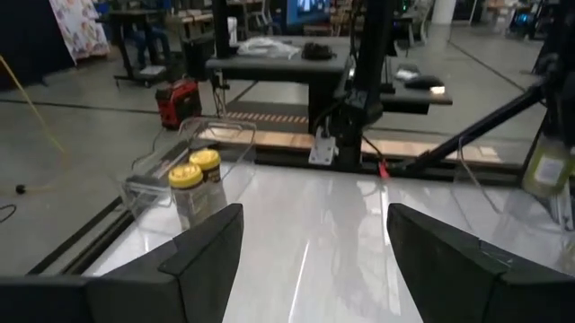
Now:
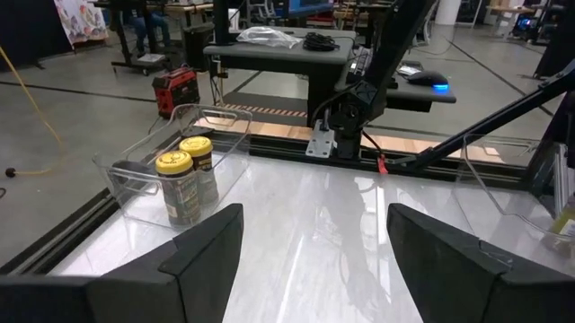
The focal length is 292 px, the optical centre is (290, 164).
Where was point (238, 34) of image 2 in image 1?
[238, 47]
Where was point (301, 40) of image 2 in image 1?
[299, 50]
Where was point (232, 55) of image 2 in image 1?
[233, 67]
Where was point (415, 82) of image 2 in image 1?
[411, 86]
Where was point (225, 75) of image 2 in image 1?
[227, 87]
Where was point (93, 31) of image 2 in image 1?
[95, 47]
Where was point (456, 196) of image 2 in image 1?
[455, 196]
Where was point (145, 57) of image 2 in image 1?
[147, 70]
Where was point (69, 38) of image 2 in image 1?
[72, 54]
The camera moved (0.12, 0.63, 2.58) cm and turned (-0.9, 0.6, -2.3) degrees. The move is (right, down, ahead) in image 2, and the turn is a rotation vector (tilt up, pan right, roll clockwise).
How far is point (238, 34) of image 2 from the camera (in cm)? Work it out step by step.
Match in image 1: (238, 47)
Lens distortion: small
With the camera's turn undone = (238, 47) rotated by (0.9, -0.6, 2.3) degrees = (239, 39)
Parallax in y = 39 − 34 = 5 px, too small to triangulate
Estimated depth ≈ 101.0 cm
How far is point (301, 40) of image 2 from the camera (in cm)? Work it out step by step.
Match in image 1: (299, 50)
Lens distortion: small
With the camera's turn undone = (299, 50) rotated by (0.9, -0.6, 2.3) degrees = (301, 45)
Parallax in y = 45 − 40 = 5 px, too small to triangulate
Estimated depth ≈ 103.8 cm
